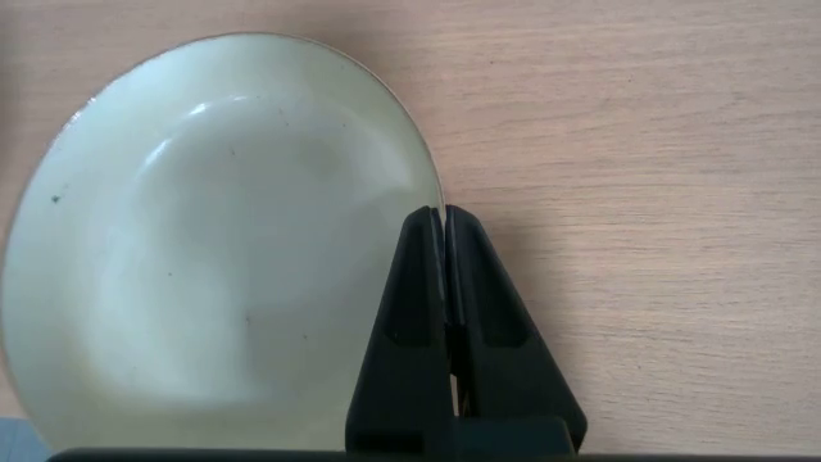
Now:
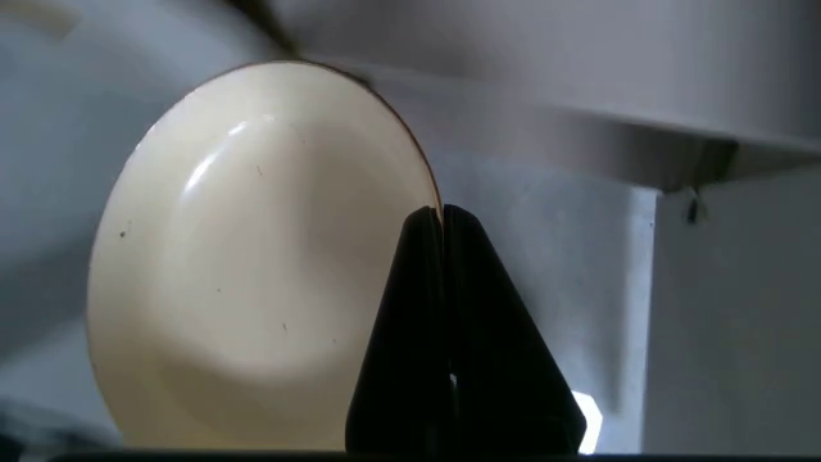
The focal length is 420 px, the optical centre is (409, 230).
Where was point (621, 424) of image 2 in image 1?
out of view
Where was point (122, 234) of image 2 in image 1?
moved
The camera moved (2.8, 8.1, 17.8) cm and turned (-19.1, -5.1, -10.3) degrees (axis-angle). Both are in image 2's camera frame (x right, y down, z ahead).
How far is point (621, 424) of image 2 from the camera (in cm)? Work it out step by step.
Same point in image 1: out of view, so can't triangulate
Depth ≈ 64.4 cm
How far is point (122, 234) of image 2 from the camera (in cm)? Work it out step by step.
Same point in image 1: it moved, so can't triangulate
Depth ≈ 15.9 cm
